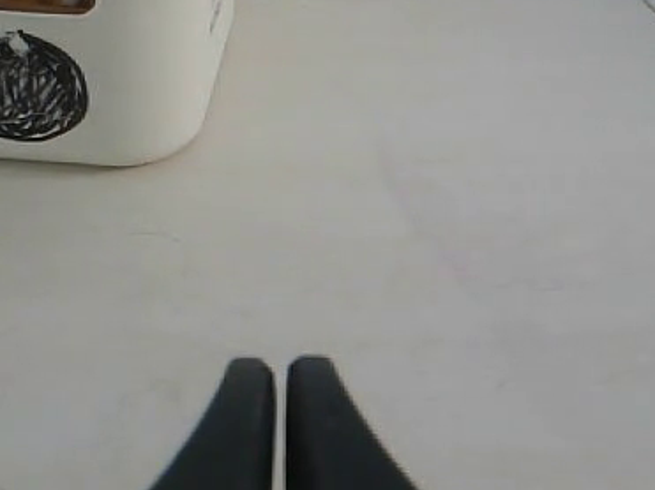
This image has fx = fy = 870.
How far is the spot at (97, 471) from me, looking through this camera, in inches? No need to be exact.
13 inches, roughly.
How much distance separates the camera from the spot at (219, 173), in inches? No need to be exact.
It's about 18 inches away.
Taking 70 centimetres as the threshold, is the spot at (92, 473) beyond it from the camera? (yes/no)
no
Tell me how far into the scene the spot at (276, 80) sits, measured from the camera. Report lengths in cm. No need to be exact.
About 55 centimetres from the camera.
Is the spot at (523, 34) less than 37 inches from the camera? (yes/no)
yes
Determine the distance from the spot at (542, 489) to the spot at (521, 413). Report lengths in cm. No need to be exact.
That's roughly 3 centimetres.
